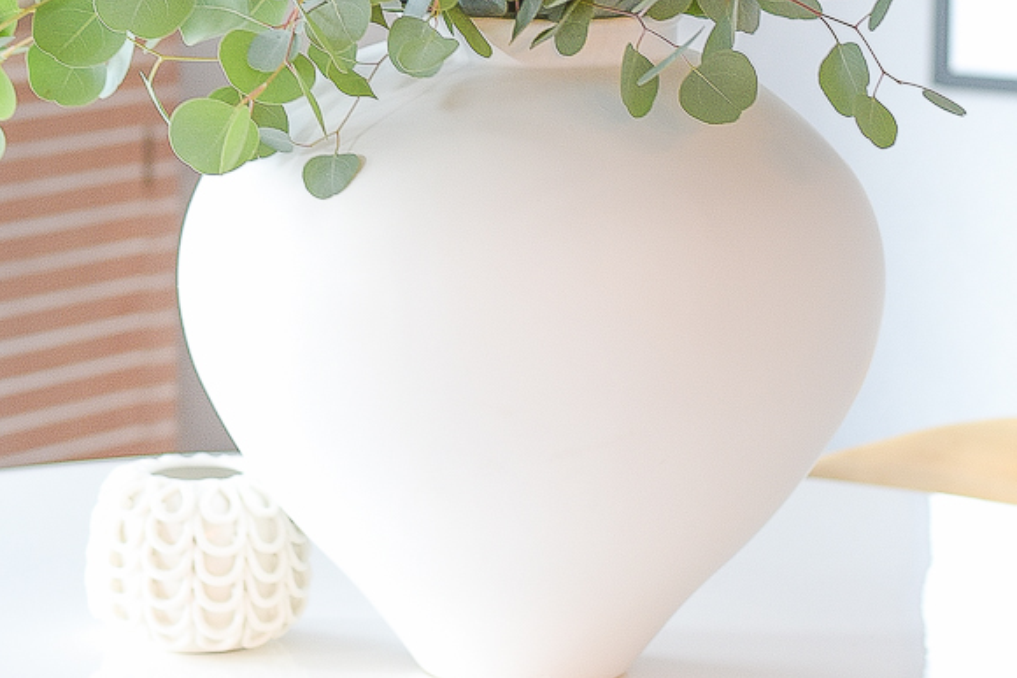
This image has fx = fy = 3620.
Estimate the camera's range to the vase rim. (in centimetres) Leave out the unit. 178
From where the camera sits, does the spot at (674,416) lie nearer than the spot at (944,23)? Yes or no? yes
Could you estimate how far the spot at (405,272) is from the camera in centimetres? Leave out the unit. 171
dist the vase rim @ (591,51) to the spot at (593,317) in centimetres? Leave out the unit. 14
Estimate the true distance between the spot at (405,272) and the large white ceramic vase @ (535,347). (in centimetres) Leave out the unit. 7
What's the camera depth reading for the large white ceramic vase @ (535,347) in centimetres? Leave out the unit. 170
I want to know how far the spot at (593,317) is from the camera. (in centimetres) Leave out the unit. 171
